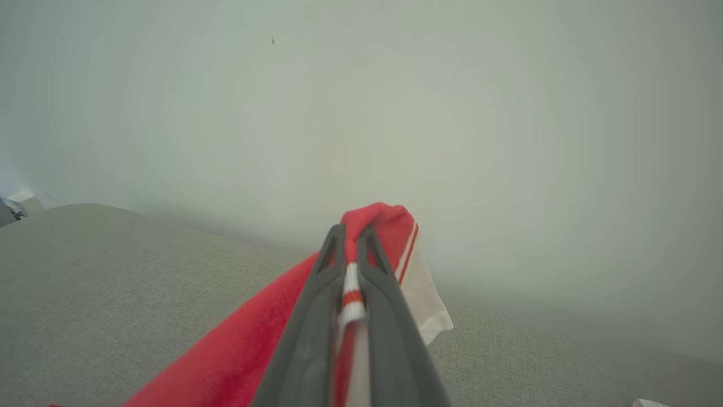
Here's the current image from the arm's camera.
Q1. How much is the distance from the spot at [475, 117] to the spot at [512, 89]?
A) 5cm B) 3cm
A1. A) 5cm

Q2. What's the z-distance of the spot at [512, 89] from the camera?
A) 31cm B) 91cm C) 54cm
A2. A) 31cm

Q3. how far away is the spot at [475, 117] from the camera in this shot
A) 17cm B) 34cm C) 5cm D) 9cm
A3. B) 34cm

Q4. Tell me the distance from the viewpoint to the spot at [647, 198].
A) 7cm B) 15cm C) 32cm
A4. C) 32cm

